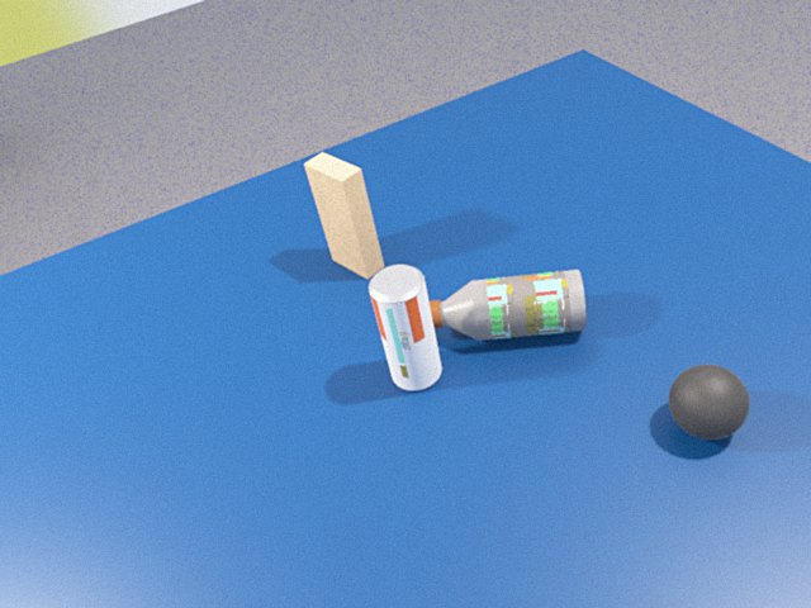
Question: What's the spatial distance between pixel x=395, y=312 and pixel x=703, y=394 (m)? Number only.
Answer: 0.277

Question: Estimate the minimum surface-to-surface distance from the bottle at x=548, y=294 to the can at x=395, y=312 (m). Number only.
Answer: 0.017

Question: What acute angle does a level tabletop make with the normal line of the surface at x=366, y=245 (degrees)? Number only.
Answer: 1

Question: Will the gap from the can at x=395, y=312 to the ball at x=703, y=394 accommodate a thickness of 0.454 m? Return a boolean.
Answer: false

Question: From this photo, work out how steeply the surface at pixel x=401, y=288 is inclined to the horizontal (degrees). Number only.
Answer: 1

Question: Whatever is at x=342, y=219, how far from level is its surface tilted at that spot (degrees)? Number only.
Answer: 90

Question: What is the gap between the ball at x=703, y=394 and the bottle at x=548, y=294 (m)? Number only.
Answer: 0.113

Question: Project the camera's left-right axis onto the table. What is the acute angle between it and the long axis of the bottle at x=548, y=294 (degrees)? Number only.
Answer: 2

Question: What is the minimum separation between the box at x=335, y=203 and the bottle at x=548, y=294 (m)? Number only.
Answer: 0.125

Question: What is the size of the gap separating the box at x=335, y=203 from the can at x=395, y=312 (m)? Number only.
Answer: 0.149

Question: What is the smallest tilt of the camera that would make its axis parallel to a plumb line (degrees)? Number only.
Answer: 48

